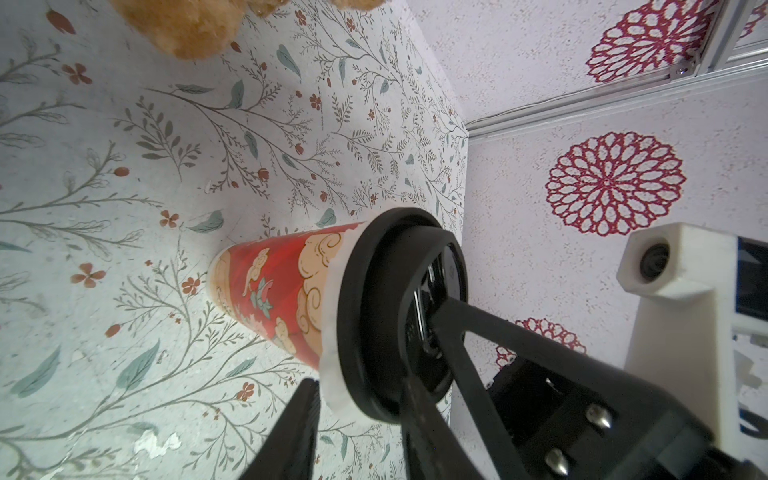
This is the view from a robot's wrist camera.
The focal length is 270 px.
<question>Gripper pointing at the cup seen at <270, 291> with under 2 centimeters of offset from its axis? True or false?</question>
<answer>false</answer>
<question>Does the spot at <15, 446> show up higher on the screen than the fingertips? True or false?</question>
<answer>false</answer>
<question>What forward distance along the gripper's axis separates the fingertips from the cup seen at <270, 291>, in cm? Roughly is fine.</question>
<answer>6</answer>
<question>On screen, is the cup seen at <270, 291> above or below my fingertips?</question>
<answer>above</answer>
